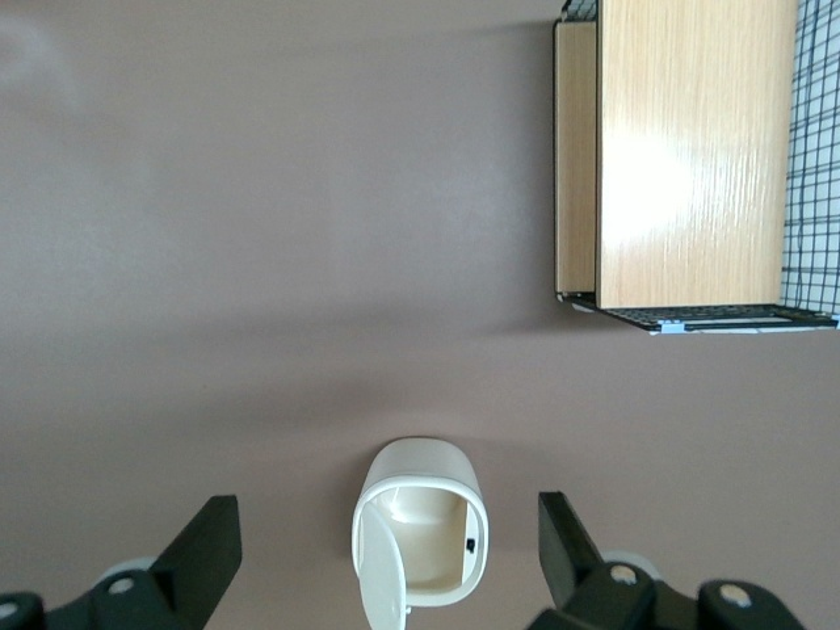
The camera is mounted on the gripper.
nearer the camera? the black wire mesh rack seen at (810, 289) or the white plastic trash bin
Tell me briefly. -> The black wire mesh rack, it seems.
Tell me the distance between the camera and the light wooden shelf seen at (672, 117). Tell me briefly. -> It's roughly 41.9 centimeters from the lens.
